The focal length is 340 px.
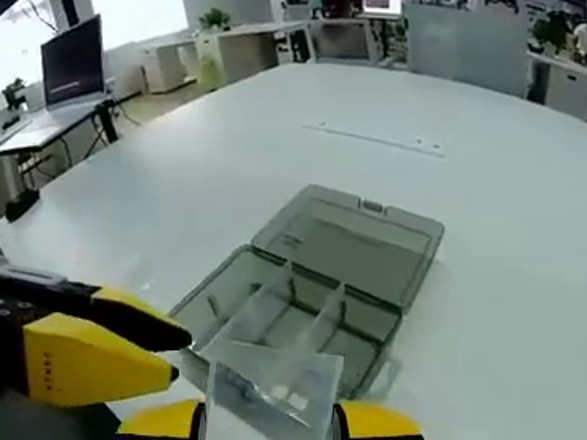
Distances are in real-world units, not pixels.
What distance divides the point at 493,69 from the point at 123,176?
1236 millimetres

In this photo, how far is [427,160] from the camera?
0.531 meters

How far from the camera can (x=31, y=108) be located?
6.474 ft

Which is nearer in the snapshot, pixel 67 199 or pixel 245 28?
pixel 67 199

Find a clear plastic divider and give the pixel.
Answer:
[271,384]

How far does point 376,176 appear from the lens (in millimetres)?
496

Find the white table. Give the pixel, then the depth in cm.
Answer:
[519,184], 45.9 cm

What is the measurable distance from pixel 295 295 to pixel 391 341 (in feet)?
0.365

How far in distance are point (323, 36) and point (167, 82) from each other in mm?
3034

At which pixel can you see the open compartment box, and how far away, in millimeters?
[314,284], 290 millimeters

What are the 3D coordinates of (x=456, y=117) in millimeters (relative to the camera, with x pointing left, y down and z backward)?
(-382, -243, -697)

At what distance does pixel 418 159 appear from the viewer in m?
0.535

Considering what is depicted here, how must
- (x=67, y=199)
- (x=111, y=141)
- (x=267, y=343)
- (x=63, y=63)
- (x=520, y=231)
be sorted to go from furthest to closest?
1. (x=111, y=141)
2. (x=63, y=63)
3. (x=67, y=199)
4. (x=520, y=231)
5. (x=267, y=343)

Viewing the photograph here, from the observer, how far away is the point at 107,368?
0.280 ft

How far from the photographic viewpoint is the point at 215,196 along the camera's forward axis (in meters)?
0.494

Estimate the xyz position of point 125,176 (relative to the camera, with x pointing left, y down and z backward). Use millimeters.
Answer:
(324, -91, -598)

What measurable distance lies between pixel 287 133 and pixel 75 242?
0.439 m

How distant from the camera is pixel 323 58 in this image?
2166 mm

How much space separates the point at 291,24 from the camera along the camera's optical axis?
3.551m

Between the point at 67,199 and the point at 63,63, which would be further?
the point at 63,63
